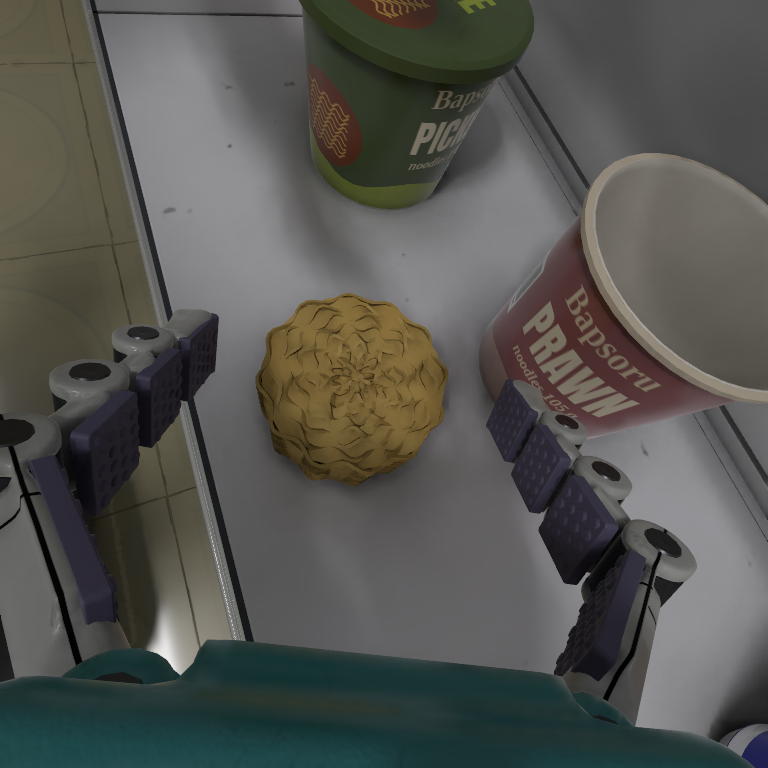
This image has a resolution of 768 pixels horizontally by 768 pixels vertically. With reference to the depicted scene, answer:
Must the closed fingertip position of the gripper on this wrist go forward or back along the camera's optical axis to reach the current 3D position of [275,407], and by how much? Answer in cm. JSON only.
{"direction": "forward", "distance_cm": 1.9}

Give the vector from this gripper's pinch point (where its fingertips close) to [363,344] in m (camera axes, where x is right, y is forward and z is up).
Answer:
(-0.002, 0.036, 0.017)

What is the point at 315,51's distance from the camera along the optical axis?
7.94 inches

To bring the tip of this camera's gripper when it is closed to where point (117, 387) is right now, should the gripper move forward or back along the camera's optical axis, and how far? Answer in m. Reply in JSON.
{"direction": "back", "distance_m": 0.057}

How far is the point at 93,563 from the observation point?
0.06m

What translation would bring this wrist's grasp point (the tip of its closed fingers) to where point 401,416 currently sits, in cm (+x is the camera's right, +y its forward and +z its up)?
(1.5, 3.0, -1.6)

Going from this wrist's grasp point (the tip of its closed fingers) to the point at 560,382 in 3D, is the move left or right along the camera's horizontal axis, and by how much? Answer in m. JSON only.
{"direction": "right", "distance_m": 0.088}

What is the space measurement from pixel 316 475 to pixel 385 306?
0.09 m

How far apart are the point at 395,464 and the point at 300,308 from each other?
83 millimetres

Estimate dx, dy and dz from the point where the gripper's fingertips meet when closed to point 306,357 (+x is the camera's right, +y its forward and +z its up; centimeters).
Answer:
(-2.6, 3.0, 1.0)

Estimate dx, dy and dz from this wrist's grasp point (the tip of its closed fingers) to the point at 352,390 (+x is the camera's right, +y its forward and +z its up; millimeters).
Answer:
(-6, 29, -4)

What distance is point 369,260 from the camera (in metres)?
0.26

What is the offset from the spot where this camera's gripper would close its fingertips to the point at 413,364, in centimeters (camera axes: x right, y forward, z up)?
(2.1, 4.0, 0.8)

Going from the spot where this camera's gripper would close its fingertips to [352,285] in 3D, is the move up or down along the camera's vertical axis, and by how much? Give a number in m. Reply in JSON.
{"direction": "up", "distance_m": 0.059}

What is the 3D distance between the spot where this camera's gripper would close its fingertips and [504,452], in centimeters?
5.7

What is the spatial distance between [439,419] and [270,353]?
0.259 feet

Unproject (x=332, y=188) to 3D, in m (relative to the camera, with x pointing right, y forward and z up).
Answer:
(-0.034, 0.273, 0.130)

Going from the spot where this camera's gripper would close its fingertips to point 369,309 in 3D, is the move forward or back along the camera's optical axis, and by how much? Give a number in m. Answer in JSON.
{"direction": "forward", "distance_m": 0.043}

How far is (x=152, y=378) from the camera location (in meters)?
0.10

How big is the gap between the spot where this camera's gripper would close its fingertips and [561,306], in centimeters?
8.8
